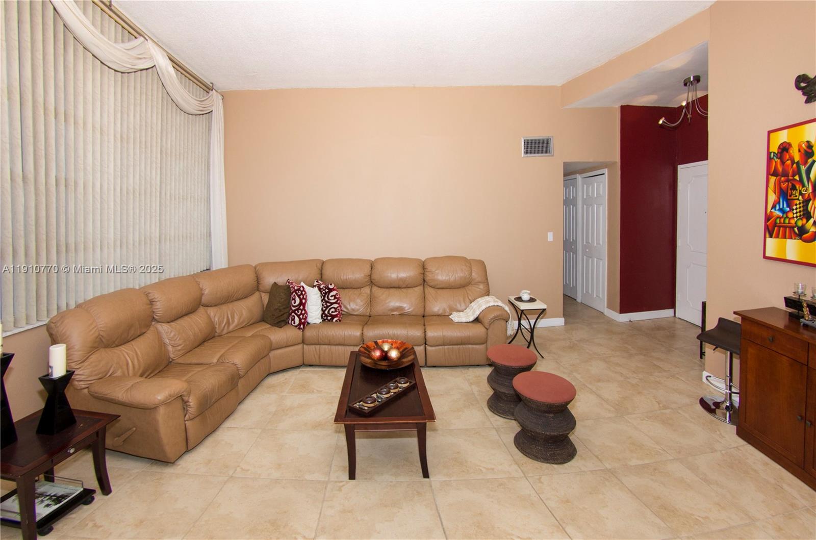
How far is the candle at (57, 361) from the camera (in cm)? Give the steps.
Endpoints: (57, 343), (57, 377)
True span ~ 16.9 cm
Span in the image = 377 - 343 = 34 px
Focal length ~ 340 px
Distance = focal length * true span / span in the image = 340 * 16.9 / 34 = 169.0 cm
